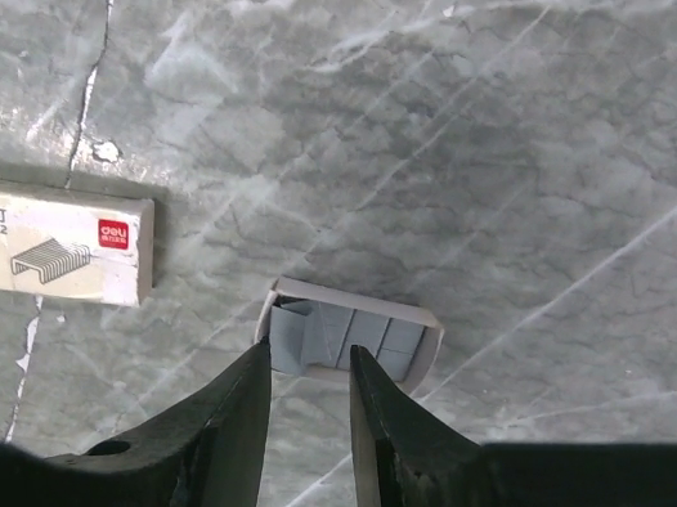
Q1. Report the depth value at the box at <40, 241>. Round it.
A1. 14cm.

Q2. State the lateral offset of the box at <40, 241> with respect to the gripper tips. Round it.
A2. Left 8cm.

